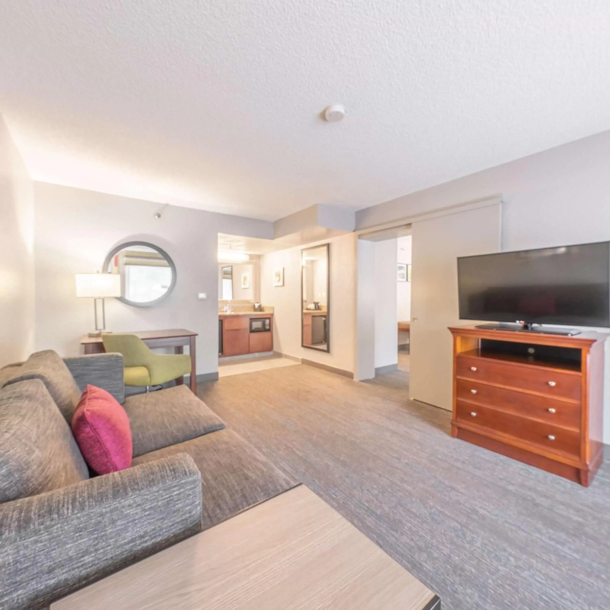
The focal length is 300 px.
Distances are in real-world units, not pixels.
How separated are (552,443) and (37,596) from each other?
2.70 m

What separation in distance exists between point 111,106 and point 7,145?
0.93 metres

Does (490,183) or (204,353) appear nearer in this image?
(490,183)

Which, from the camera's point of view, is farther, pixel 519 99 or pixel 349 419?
pixel 349 419

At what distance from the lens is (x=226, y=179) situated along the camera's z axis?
310cm

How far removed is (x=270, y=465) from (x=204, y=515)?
0.36 meters

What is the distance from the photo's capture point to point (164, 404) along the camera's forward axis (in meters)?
2.05

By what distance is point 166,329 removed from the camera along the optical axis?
393 centimetres

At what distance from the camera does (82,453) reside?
1186 mm

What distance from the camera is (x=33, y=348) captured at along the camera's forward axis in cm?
305

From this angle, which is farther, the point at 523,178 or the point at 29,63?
the point at 523,178

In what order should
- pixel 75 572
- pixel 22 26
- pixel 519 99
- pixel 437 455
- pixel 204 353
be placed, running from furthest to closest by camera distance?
pixel 204 353, pixel 437 455, pixel 519 99, pixel 22 26, pixel 75 572

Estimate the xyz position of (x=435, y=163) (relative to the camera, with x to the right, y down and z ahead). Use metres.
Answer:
(1.19, -1.29, 2.74)

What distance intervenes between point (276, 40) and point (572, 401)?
9.00 feet

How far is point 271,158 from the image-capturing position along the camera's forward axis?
8.57ft

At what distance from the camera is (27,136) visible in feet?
7.54

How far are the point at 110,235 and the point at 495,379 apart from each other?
423 cm

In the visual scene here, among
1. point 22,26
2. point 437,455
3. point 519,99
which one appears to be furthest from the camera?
point 437,455

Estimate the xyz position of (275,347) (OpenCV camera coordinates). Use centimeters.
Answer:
(-60, 86, 611)

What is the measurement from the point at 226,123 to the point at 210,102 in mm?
238

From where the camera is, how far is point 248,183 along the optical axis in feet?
10.5

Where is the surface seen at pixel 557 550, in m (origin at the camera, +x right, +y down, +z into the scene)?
(1.21, 1.18, 1.44)

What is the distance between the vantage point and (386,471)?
2078 millimetres
